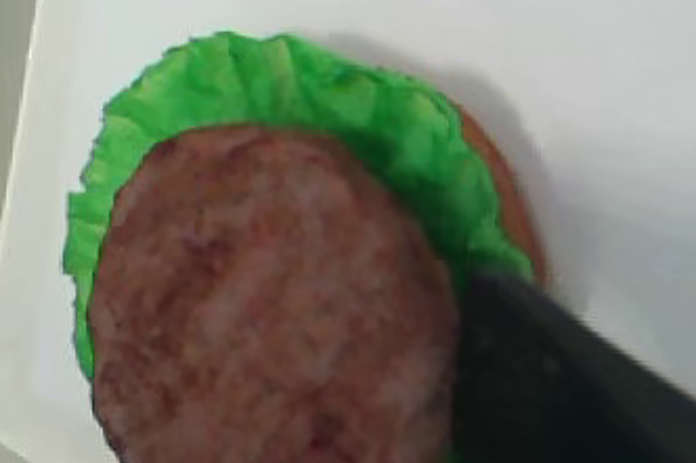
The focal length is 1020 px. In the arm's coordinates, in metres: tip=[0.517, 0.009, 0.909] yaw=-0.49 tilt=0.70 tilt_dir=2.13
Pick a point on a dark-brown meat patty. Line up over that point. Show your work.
Dark-brown meat patty: at (271, 311)
Spot straight below the gripper: (487, 235)
Error right in the image ≈ -0.033 m
Error up in the image ≈ -0.015 m
Image right, in the arm's axes = (cos(yaw), sin(yaw)) = (cos(-0.49), sin(-0.49)) = (0.882, -0.471)
Image up, in the arm's axes = (-sin(yaw), cos(yaw)) = (0.471, 0.882)
Move = error right * image right + error up * image up = -0.033 * (0.882, -0.471) + (-0.015) * (0.471, 0.882) = (-0.036, 0.002) m
Target = tip + move = (0.517, 0.009) + (-0.036, 0.002) = (0.481, 0.011) m
Length of the move = sqrt((-0.036)^2 + 0.002^2) = 0.036 m
Already lined up (within 0.02 m)? 0.036 >= 0.02, so no
